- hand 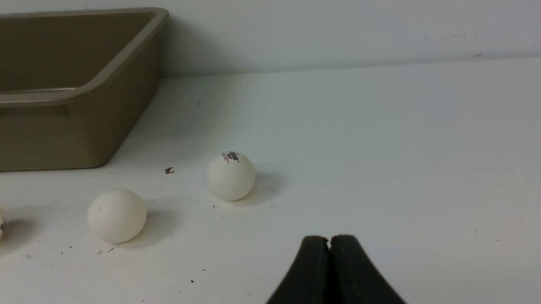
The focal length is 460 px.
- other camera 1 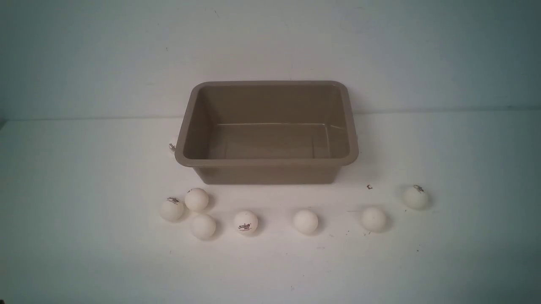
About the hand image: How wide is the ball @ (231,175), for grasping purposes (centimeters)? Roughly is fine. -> 4
